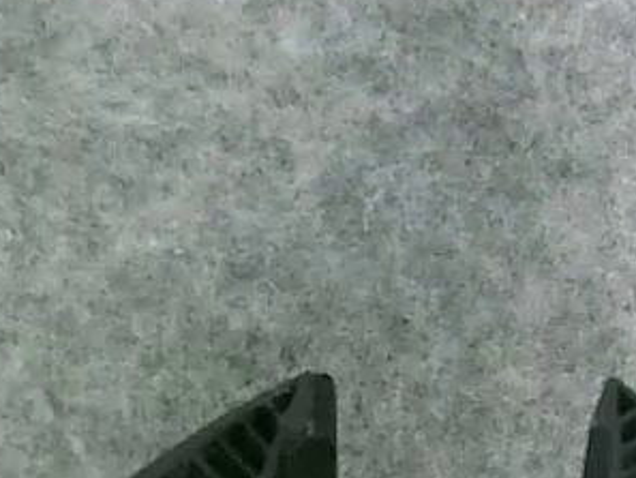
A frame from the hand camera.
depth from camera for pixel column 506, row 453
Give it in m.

0.153

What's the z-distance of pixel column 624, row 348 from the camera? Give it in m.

0.161

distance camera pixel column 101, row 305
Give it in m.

0.142

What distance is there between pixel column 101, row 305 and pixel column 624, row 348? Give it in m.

0.086

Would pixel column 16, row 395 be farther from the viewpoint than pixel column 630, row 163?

No.

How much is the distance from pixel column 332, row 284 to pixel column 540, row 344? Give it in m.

0.037

